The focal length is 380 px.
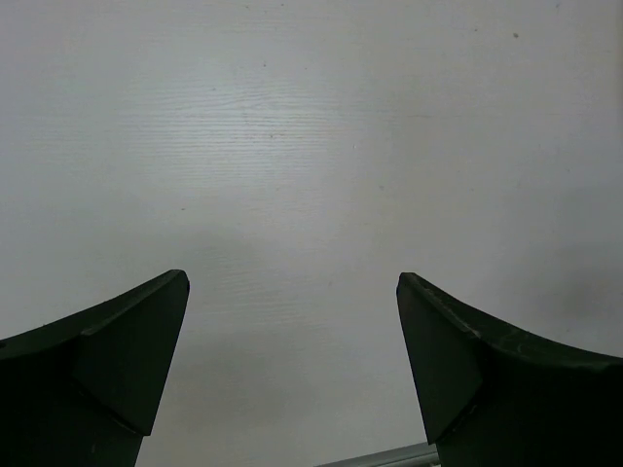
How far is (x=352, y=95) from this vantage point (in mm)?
417

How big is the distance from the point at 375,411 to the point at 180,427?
21.2cm

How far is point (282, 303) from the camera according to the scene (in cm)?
40.5

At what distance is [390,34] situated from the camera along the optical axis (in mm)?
426

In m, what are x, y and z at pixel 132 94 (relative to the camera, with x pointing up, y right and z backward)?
(0.137, -0.167, -0.365)

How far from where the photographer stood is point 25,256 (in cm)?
34.7

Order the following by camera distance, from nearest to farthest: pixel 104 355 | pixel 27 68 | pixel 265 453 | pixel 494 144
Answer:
1. pixel 104 355
2. pixel 27 68
3. pixel 265 453
4. pixel 494 144

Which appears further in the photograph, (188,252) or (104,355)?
(188,252)

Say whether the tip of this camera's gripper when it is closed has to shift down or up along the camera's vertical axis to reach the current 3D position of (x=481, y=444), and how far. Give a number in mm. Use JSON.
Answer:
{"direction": "down", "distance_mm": 28}

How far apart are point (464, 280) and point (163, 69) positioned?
0.403m

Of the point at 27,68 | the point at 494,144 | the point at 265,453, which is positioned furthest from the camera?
the point at 494,144

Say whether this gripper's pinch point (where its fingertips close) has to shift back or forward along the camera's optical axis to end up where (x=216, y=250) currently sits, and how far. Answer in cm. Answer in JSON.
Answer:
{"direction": "forward", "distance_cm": 23.8}

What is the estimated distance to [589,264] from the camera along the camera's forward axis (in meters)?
0.500

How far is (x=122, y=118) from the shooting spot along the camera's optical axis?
0.363 m

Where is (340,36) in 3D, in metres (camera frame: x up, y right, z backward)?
(0.217, 0.037, -0.412)

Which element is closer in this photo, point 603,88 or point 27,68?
point 27,68

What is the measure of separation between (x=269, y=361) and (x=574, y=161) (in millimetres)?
457

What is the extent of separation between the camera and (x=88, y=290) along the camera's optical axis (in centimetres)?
36.0

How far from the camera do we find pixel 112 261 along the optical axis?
1.195 feet

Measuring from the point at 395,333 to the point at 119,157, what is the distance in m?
0.345

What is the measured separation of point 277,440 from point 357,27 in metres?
0.457

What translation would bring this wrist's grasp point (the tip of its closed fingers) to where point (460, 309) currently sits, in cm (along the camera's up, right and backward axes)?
(-0.3, 4.7, 4.7)

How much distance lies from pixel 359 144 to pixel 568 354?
1.217 ft

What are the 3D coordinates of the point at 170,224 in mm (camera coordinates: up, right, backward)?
(12, -133, -376)

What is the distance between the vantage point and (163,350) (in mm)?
128

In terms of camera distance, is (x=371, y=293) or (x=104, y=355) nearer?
(x=104, y=355)

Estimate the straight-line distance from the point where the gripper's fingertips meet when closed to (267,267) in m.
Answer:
0.253
